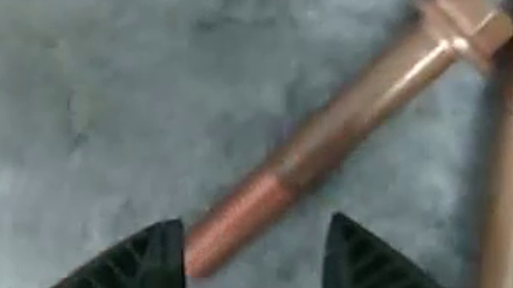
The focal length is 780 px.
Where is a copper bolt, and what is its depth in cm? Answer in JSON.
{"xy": [465, 26], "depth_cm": 11.5}
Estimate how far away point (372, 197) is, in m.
0.139
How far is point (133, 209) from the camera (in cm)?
14.9
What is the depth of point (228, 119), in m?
0.141
